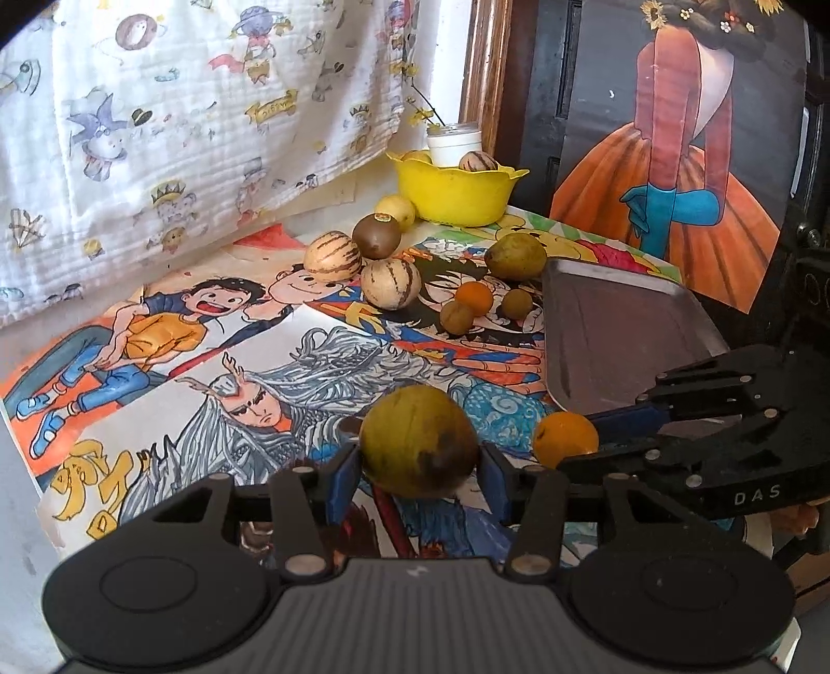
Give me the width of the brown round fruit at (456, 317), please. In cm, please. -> About 2.8cm across.
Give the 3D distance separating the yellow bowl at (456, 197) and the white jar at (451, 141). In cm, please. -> They're about 8.5cm apart.
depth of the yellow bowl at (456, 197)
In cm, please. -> I'd say 50.1cm.
